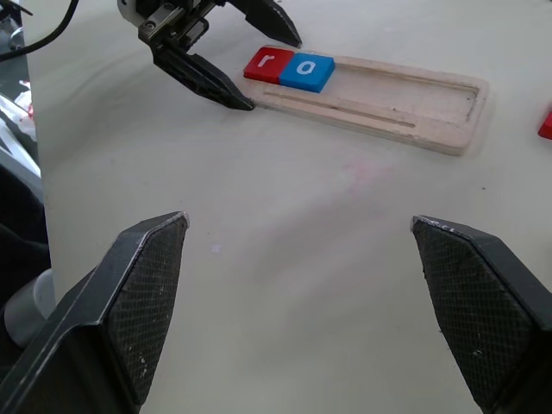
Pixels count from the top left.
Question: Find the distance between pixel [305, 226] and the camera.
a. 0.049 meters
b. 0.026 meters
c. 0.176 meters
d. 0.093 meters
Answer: c. 0.176 meters

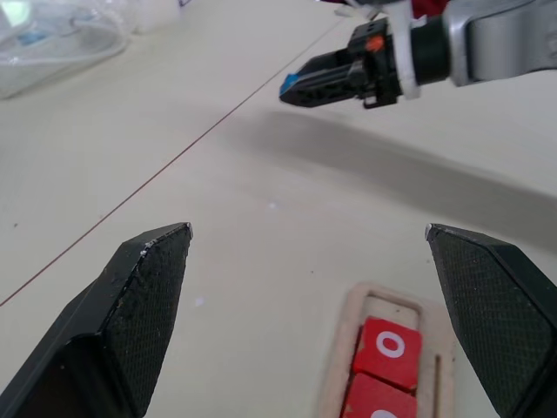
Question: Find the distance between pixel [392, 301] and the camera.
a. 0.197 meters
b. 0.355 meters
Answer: a. 0.197 meters

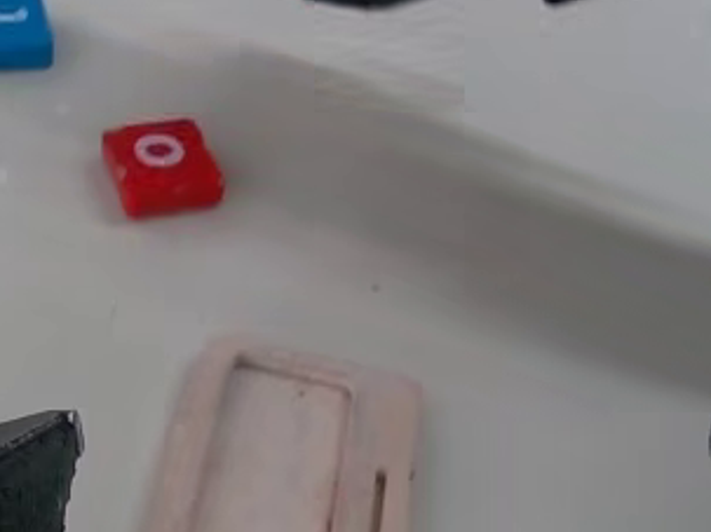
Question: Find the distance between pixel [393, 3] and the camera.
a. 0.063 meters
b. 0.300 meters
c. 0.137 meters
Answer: b. 0.300 meters

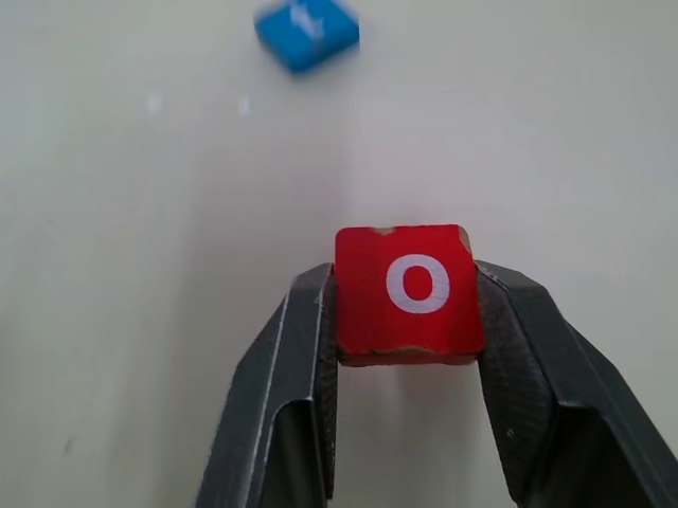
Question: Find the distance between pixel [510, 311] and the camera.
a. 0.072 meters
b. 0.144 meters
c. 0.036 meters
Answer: a. 0.072 meters

